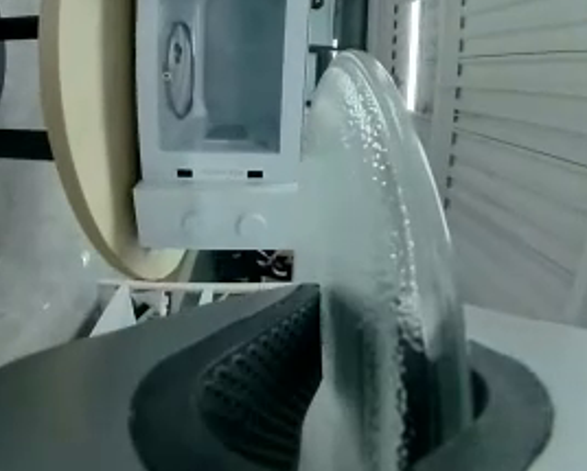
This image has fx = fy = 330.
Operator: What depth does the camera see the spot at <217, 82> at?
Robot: The camera is 0.46 m from the spot at <217, 82>.
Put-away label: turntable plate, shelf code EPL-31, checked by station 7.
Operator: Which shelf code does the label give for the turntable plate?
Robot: The label gives shelf code EPL-31.
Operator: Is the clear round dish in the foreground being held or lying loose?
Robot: It is being held by the dark gripper.
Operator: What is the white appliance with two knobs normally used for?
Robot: It is a microwave, normally used for heating food.
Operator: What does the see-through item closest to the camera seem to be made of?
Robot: It seems to be made of clear glass.
